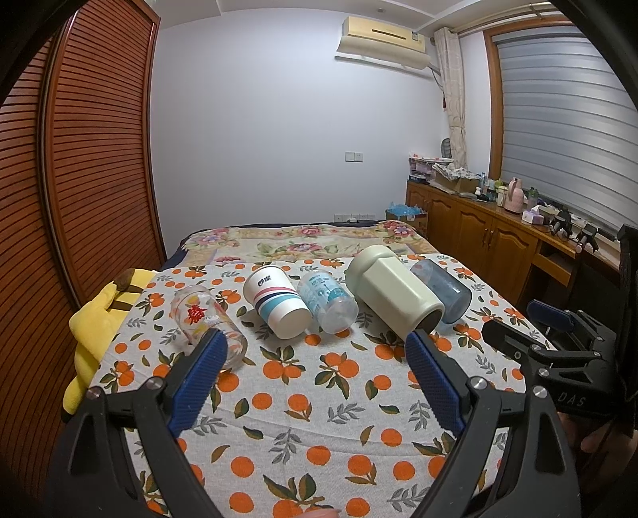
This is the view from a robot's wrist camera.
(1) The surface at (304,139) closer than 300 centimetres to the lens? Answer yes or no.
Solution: yes
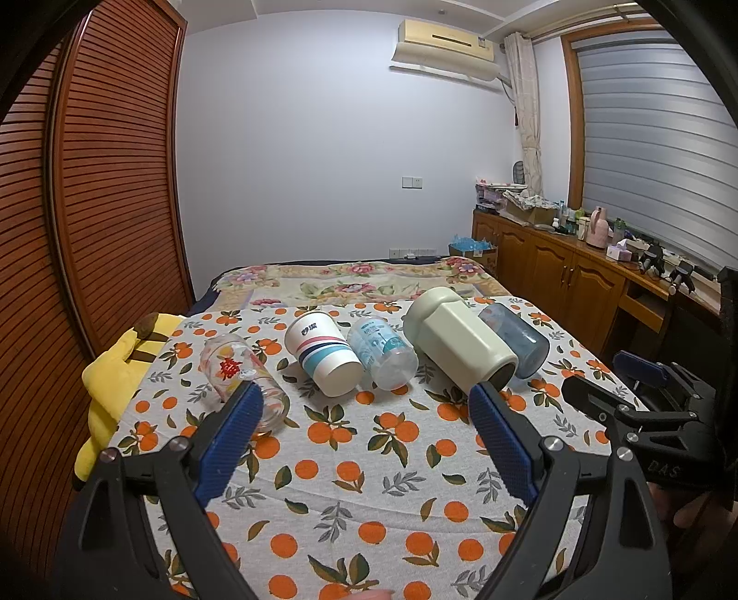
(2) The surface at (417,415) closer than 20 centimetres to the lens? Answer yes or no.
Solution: no
